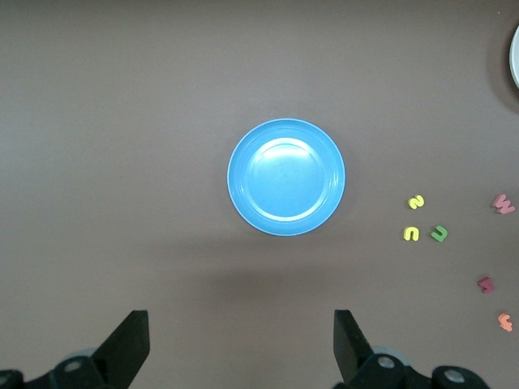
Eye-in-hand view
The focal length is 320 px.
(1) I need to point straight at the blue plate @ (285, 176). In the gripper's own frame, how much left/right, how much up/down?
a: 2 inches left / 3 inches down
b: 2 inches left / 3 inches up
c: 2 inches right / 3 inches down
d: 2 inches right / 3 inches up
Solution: d
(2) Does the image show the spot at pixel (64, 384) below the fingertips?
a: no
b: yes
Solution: b
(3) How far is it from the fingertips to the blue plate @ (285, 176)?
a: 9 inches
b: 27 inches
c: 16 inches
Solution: c
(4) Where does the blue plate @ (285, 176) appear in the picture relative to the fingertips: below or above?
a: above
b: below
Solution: a
